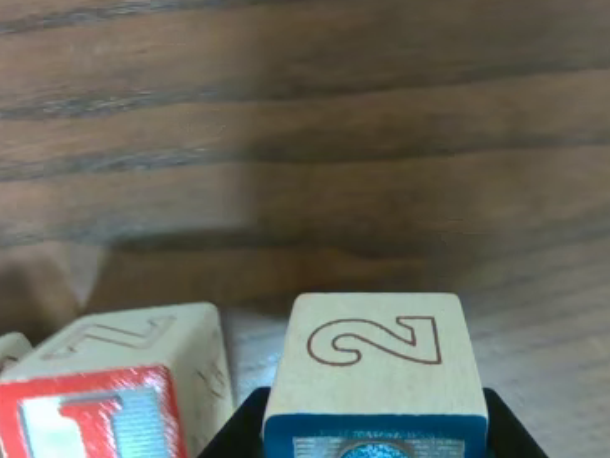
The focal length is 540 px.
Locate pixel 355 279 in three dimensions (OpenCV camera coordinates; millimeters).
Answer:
(11, 11, 114)

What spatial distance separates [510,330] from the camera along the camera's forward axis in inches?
4.47

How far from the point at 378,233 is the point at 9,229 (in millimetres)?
76

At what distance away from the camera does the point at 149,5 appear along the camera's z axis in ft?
0.353

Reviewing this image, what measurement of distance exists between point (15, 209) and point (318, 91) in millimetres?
66

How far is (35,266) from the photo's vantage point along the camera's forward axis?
0.119m

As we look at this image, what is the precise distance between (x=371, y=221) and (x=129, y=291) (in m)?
0.053

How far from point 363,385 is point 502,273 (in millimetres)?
52

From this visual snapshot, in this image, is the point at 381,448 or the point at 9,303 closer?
the point at 381,448

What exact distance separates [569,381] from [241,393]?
0.238 feet

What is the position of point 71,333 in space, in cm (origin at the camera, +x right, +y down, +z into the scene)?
(-4.5, 2.0, 11.0)

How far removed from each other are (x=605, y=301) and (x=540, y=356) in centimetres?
1.9

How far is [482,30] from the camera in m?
0.103

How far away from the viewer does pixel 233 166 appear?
0.112 meters

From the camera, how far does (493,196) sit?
0.109m

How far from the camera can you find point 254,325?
118mm

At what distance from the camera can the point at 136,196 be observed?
115 millimetres

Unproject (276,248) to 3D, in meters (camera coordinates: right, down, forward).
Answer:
(-0.006, 0.004, 0.114)

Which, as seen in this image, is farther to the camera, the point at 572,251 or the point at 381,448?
the point at 572,251

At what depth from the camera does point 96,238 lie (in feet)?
0.384
